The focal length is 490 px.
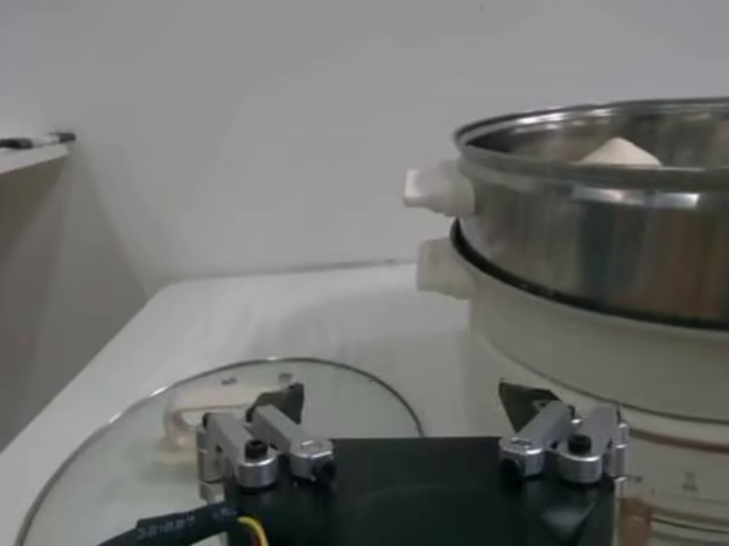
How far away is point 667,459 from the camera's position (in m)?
0.25

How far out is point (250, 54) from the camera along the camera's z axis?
1.995ft

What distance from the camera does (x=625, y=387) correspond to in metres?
0.25

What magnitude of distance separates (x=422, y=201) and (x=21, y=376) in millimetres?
805

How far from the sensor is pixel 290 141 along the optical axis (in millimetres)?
650

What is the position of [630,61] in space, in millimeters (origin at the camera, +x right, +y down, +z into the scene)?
(332, -264, 597)

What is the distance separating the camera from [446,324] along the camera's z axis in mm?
540

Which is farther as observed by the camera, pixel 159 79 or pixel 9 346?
pixel 9 346

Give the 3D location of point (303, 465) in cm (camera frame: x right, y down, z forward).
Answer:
(-1.9, 6.0, 15.3)

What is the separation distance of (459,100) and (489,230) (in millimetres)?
388

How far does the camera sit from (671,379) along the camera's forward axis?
0.23m

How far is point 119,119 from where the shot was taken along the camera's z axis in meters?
0.64

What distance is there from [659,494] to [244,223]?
1.906 ft

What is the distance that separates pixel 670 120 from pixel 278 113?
1.455ft

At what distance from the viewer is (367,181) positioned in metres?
0.67

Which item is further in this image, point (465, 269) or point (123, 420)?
point (123, 420)

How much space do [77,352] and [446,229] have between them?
610mm

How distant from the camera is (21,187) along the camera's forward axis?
2.232 ft

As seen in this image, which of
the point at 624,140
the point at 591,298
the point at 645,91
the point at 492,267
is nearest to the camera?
the point at 591,298

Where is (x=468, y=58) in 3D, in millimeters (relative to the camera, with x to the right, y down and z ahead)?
(130, -267, 604)

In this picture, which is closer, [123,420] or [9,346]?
[123,420]

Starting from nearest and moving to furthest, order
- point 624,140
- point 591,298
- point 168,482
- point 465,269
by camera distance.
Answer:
point 591,298
point 465,269
point 168,482
point 624,140

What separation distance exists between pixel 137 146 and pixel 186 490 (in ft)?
1.57
